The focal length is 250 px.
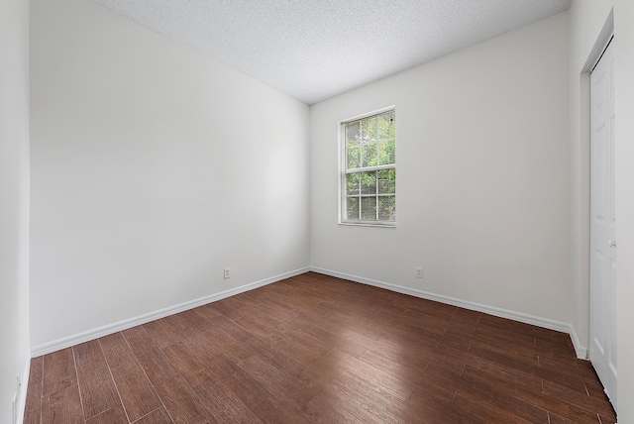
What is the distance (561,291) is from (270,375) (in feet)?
8.38

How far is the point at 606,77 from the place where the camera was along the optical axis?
1.50 m

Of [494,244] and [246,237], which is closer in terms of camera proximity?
[494,244]

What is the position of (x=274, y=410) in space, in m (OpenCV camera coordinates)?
(-0.23, 1.09, 1.37)

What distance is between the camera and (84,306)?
2.06 m

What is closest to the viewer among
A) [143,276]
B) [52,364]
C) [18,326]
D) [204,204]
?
[18,326]

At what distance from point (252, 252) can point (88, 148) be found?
6.46ft

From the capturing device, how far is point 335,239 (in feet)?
12.7

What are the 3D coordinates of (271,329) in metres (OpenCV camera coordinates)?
(-0.41, 1.08, 2.28)

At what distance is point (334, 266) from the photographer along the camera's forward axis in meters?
3.90

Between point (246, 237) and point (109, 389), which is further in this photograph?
point (246, 237)

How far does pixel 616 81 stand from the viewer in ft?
3.86

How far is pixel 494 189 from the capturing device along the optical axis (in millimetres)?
2496

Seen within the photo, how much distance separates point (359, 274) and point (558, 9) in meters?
3.38

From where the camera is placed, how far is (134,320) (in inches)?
90.8

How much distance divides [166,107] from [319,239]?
106 inches

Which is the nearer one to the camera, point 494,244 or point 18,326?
point 18,326

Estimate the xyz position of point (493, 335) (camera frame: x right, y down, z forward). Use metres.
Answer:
(1.52, 1.06, 2.13)

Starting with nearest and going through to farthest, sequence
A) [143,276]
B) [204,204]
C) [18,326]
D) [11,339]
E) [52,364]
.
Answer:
[11,339], [18,326], [52,364], [143,276], [204,204]

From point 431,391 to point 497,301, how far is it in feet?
5.00

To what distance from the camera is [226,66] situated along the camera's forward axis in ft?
9.93

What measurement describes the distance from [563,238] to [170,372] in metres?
3.30

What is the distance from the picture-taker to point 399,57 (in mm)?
2850
